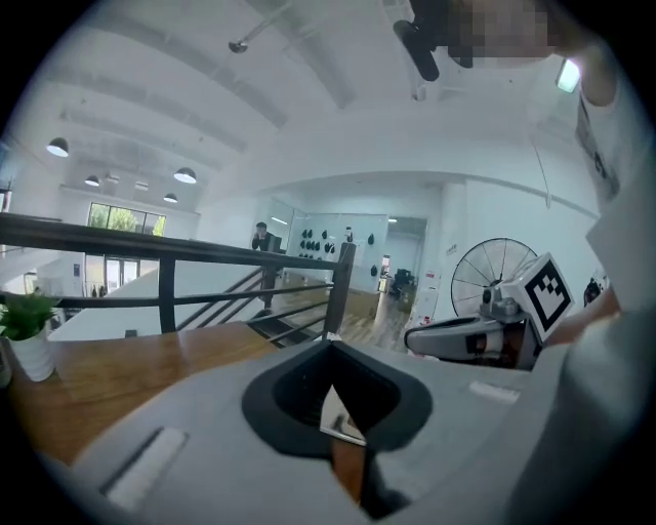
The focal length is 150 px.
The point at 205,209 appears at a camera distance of 14 ft.
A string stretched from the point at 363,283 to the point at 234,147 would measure 15 ft.
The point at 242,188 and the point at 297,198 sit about 5 ft from each other.
